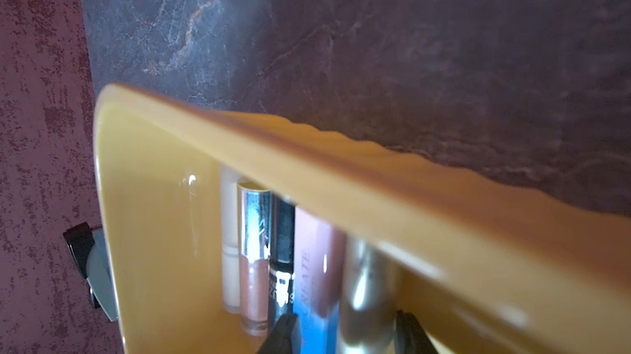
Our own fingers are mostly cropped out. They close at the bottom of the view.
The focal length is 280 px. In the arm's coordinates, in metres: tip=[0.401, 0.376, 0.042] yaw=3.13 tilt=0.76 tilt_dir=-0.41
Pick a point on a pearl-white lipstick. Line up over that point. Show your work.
Pearl-white lipstick: at (361, 317)
Spot straight below the gripper: (346, 330)
Offset right in the image ≈ 0.005 m
Offset up in the image ≈ 0.007 m
Image right, in the arm's axes = (cos(yaw), sin(yaw)) = (cos(3.13), sin(3.13)) = (-1.000, 0.012)
Image up, in the arm's axes = (-sin(yaw), cos(yaw)) = (-0.012, -1.000)
Move = offset right × image right + offset up × image up = 0.005 × (-1.000, 0.012) + 0.007 × (-0.012, -1.000) = (-0.005, -0.007) m
Goal = tip + move = (0.401, 0.376) + (-0.005, -0.007) = (0.396, 0.369) m
Length of the move = √((-0.005)² + (-0.007)²) = 0.009 m
Lined up before the move (within 0.02 m)? 0.009 < 0.02, so yes
